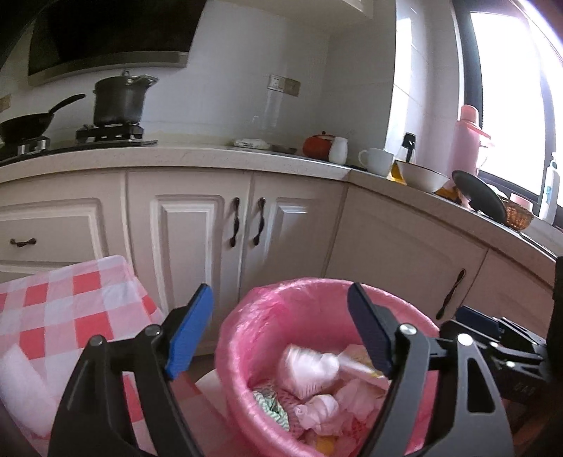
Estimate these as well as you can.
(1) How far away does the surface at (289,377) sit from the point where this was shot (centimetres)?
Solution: 20.9 cm
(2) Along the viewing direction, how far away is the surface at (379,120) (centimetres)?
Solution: 71.6 cm
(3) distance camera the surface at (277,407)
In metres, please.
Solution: 0.194 m
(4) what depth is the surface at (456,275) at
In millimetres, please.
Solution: 329 mm
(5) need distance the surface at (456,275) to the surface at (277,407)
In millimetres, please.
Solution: 407 mm
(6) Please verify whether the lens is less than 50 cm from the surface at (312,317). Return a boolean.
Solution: True
